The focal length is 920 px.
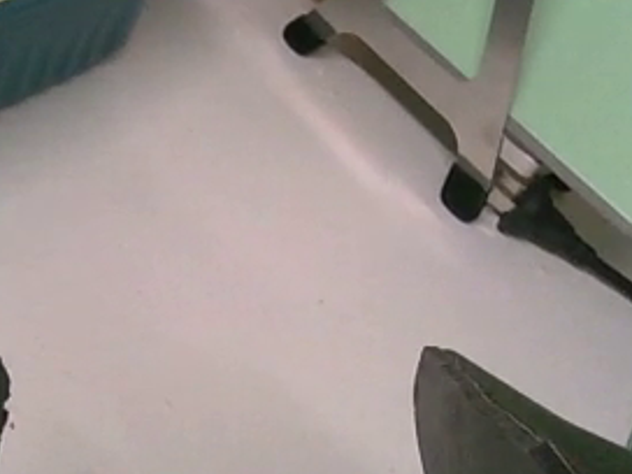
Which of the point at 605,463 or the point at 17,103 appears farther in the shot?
the point at 17,103

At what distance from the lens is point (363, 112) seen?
0.489 m

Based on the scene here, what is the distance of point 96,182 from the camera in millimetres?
369

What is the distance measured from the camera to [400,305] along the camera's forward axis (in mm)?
389

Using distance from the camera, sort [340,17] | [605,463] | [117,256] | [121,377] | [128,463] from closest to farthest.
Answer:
[605,463]
[128,463]
[121,377]
[117,256]
[340,17]

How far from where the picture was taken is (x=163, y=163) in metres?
0.395

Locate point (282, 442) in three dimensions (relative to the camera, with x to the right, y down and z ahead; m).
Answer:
(-0.012, 0.071, 0.312)

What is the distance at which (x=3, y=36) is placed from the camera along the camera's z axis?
330 mm

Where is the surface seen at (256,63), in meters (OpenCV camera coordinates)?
(-0.032, -0.091, 0.484)

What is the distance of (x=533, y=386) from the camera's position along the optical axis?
0.385 meters

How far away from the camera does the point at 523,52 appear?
425mm

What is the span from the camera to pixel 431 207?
1.474 feet

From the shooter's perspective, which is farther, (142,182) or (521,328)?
(521,328)

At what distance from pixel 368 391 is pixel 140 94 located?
18.0 cm

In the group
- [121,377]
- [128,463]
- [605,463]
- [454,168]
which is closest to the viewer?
[605,463]

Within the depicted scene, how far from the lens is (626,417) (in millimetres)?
393

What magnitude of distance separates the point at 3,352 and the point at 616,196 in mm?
263

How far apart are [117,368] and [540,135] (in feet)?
0.739

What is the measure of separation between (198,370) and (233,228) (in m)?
0.081

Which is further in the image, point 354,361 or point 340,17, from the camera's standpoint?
point 340,17

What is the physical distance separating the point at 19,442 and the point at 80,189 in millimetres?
124

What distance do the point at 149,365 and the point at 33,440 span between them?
0.053 metres

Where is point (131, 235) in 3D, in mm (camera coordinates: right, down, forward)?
(-73, 0, 356)
